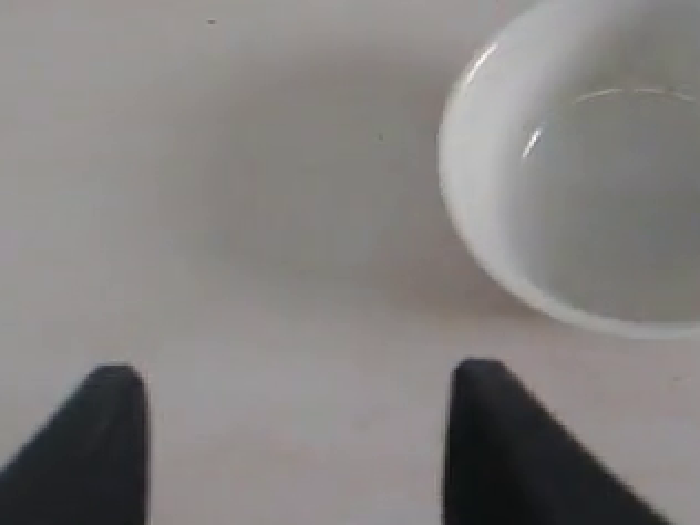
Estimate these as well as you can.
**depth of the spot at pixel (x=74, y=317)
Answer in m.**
0.436 m

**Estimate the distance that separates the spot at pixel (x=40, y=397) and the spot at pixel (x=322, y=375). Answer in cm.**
11.2 cm

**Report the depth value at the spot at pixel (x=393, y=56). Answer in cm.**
44.8 cm

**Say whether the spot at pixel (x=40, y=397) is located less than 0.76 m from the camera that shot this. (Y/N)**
Y

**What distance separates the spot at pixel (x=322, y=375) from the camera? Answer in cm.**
40.5 cm

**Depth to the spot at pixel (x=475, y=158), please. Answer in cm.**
37.3 cm

